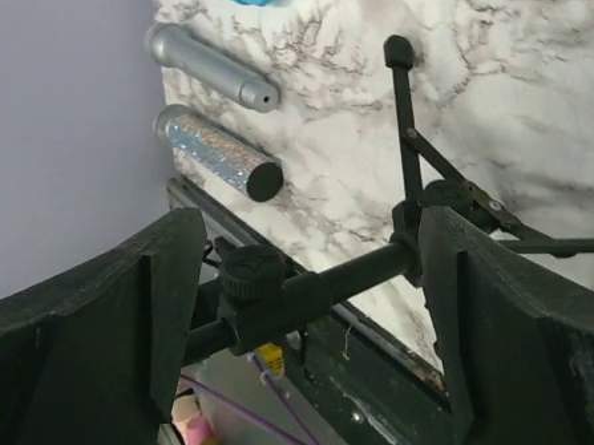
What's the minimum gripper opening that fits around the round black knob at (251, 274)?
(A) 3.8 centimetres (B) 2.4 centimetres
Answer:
B
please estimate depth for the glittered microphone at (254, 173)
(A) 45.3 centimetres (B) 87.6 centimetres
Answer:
A
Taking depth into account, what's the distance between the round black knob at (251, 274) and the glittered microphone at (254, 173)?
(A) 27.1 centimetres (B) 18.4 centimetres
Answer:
A
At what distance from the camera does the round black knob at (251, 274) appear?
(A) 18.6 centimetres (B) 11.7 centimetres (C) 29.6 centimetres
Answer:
A
